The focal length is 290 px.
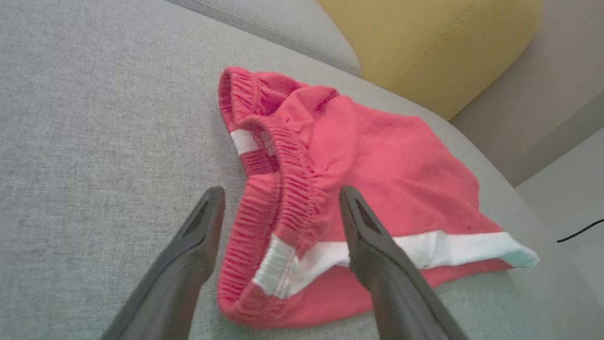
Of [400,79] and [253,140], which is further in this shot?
[400,79]

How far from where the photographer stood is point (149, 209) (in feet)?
0.435

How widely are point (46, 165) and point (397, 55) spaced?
2.365ft

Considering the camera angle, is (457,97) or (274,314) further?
(457,97)

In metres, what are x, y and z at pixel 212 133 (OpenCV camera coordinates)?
(-0.058, -0.024, 0.186)

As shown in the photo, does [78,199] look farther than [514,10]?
No

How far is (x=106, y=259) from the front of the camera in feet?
0.362

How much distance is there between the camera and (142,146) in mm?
151

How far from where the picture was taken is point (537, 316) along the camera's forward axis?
0.975 feet

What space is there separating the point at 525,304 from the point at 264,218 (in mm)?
316

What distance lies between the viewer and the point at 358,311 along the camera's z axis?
161mm

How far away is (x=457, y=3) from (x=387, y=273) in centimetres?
72.5

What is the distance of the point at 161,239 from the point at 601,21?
970 millimetres

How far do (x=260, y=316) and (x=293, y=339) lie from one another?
0.032m

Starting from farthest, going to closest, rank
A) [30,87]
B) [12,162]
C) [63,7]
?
[63,7] → [30,87] → [12,162]

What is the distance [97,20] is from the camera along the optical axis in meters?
0.200

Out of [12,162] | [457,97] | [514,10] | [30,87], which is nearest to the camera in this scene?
[12,162]

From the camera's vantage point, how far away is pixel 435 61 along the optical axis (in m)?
0.689

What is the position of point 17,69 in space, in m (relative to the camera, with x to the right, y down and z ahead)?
(-0.147, -0.052, 0.137)

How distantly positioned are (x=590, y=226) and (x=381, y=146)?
99.1 centimetres

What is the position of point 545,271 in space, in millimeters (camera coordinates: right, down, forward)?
(316, 132, 387)

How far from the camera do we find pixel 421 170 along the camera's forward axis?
238mm

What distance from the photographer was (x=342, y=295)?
15.7 cm
